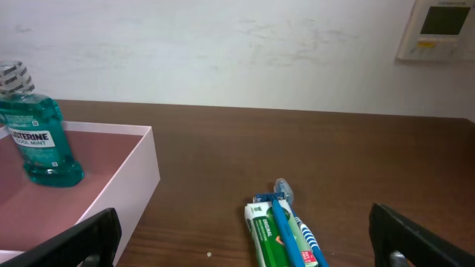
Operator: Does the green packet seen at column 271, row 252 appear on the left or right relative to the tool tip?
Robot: Right!
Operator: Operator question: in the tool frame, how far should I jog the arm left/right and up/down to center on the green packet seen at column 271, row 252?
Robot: The sideways and vertical offset from the gripper's axis to the green packet seen at column 271, row 252 is 35 mm to the right and 137 mm down.
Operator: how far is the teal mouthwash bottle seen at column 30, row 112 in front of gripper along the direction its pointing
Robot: Close to 195 mm.
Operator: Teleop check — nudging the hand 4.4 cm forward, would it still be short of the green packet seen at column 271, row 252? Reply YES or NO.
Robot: YES
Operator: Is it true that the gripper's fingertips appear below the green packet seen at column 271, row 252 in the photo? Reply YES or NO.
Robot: NO.
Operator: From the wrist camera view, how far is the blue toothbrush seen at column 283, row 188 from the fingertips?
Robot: My estimate: 245 mm.
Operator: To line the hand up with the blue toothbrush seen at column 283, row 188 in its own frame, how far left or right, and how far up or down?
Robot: You'd move 64 mm to the right and 133 mm down.
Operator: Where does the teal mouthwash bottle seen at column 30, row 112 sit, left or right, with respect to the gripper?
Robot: Going by the photo, left.
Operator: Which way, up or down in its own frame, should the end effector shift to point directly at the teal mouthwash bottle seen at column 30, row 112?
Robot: Move the gripper down.
